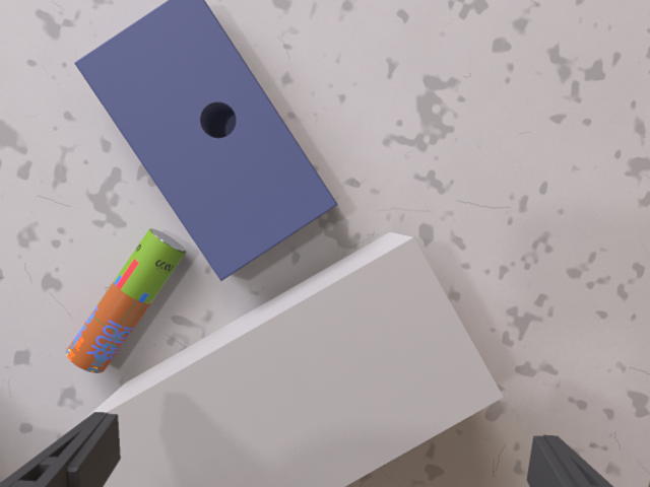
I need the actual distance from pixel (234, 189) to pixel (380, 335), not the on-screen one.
7 centimetres.

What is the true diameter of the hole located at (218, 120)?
1 centimetre.

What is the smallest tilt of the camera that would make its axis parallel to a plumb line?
3°.

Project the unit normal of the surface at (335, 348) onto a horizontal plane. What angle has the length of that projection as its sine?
0°.

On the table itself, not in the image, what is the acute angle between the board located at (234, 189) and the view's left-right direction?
57°.

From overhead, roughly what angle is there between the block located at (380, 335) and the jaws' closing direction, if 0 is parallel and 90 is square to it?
32°.

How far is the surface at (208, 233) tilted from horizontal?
0°.

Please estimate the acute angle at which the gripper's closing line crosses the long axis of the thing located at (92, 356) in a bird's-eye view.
58°.

